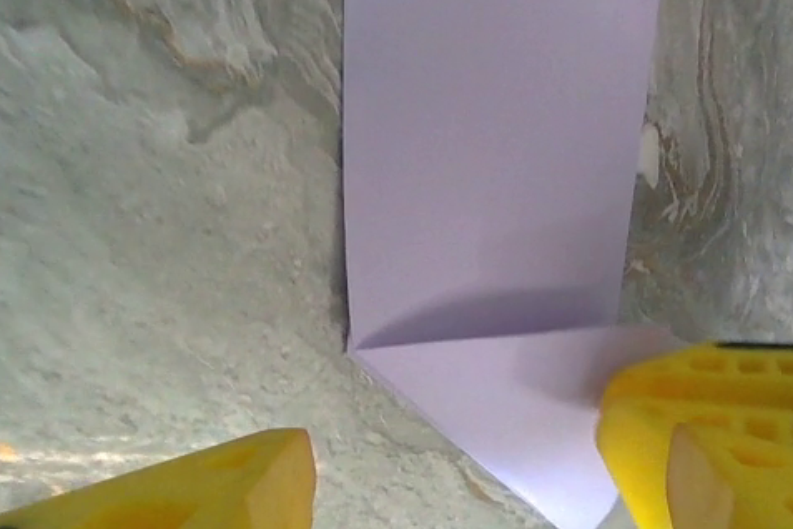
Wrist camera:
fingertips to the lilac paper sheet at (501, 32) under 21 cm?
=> yes
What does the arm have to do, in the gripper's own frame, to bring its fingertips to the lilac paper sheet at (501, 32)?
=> right 0.3 cm, up 4.4 cm and forward 9.5 cm
